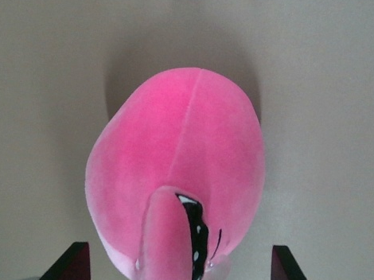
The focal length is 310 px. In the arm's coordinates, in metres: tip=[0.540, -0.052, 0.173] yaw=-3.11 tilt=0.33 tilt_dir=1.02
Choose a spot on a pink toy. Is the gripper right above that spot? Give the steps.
Pink toy: pixel (181, 153)
Going straight down, the gripper lands at: (181, 263)
Gap right in the image ≈ -0.004 m
Gap up in the image ≈ 0.053 m
Image right, in the arm's axes = (cos(yaw), sin(yaw)) = (cos(-3.11), sin(-3.11)) = (-1.000, -0.032)
Image up, in the arm's axes = (-sin(yaw), cos(yaw)) = (0.032, -1.000)
Move = gap right · image right + gap up · image up = -0.004 · (-1.000, -0.032) + 0.053 · (0.032, -1.000) = (0.006, -0.053) m
New position = tip + move = (0.540, -0.052) + (0.006, -0.053) = (0.546, -0.105) m
Distance to move = √(0.006² + (-0.053)²) = 0.053 m
Lined up (within 0.02 m)? 0.053 ≥ 0.02, so no
